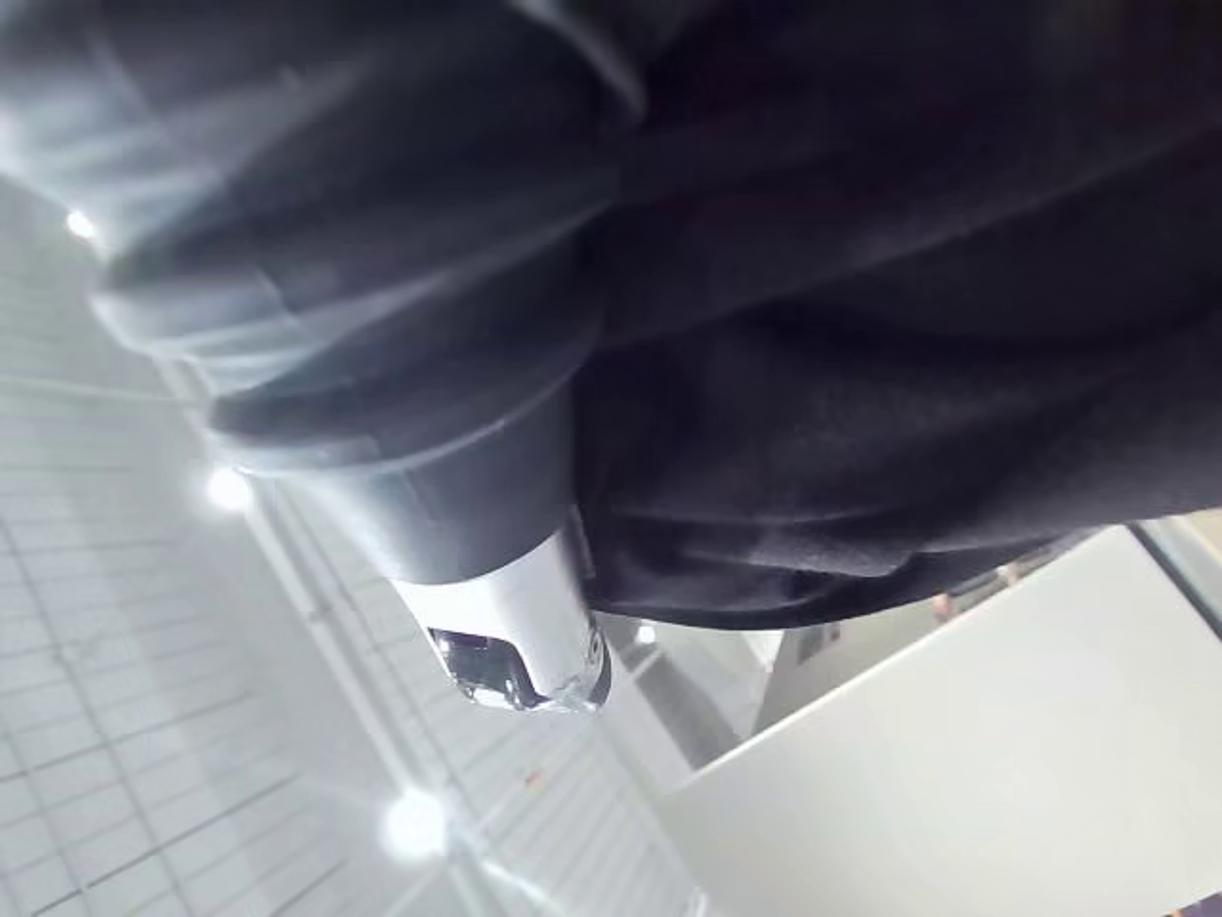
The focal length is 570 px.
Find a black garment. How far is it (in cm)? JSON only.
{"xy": [405, 157], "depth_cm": 4.4}
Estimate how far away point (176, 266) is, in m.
0.048
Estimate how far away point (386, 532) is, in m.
0.070
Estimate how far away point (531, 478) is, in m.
0.070
